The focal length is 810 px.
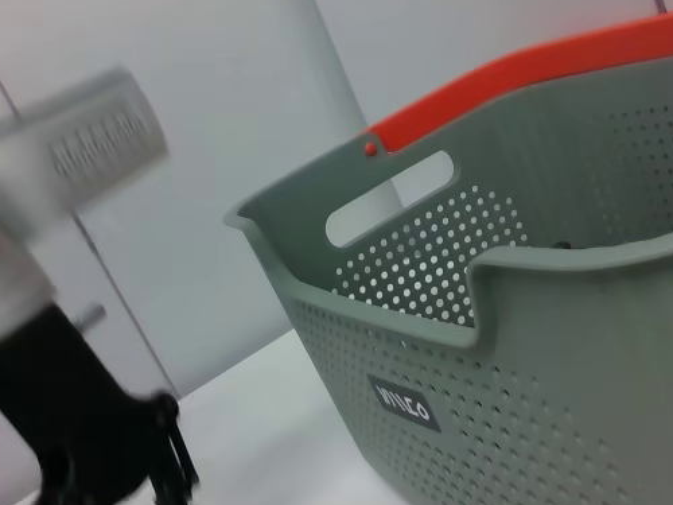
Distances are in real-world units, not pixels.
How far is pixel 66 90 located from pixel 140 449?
43.7cm

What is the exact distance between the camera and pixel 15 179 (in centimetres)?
37.6

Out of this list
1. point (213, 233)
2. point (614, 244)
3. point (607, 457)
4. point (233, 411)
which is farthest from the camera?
point (213, 233)

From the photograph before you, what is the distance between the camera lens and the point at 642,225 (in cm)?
56.0

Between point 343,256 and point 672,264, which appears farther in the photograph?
point 343,256

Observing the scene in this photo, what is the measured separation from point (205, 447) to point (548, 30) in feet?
1.377

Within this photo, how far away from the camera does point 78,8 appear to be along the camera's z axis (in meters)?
0.734

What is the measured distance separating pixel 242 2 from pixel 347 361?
475 millimetres

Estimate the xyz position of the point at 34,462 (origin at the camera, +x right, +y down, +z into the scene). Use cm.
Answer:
(-28.9, 20.1, 77.2)

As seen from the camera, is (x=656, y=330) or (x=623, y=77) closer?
(x=656, y=330)

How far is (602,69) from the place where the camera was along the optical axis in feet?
1.747

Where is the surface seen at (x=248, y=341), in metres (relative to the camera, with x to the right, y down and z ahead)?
(-0.092, 0.093, 0.847)

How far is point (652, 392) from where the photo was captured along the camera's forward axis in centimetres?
24.3

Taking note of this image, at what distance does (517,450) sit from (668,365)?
95 millimetres

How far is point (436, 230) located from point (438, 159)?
0.199 metres

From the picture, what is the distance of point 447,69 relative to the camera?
2.231 feet

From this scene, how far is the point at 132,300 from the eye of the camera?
79.8 centimetres

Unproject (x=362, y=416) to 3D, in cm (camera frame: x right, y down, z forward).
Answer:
(1.5, 9.5, 46.9)

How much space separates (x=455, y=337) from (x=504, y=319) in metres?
0.032

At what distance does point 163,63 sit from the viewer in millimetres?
770

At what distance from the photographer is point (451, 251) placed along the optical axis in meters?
0.597

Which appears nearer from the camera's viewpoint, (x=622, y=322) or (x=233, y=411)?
(x=622, y=322)

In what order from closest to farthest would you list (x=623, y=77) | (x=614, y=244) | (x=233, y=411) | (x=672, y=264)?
(x=672, y=264) → (x=623, y=77) → (x=614, y=244) → (x=233, y=411)
